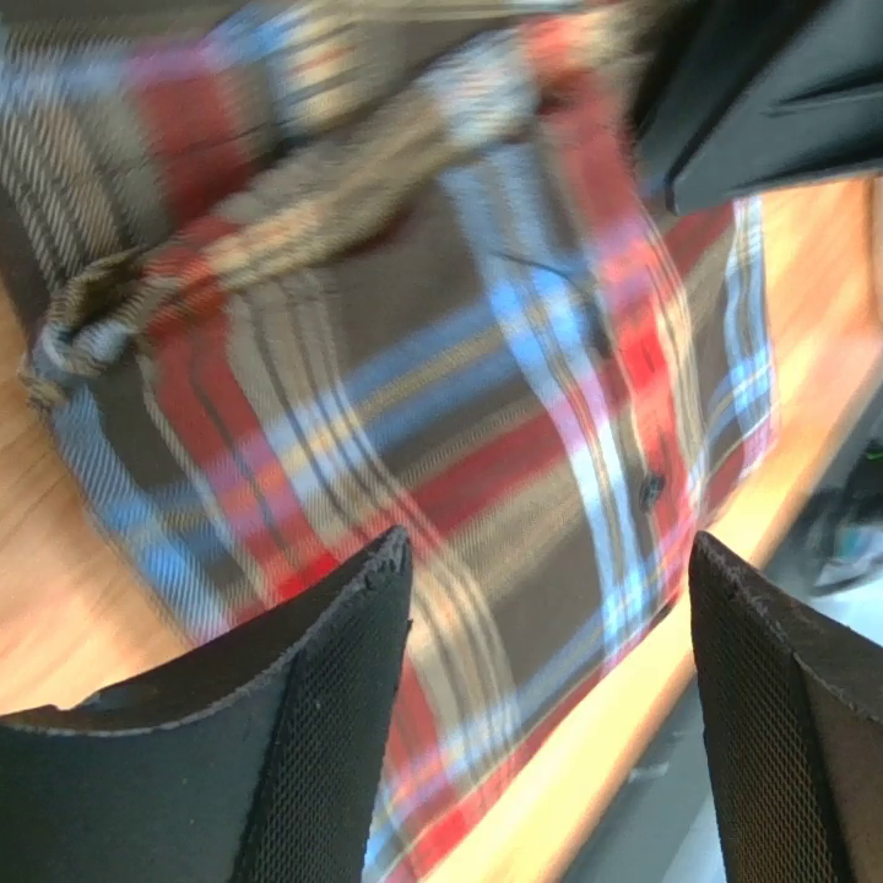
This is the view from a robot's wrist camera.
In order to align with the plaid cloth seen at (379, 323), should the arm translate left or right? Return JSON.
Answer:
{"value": "left"}
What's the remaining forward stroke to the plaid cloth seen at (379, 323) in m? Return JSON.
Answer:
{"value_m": 0.062}
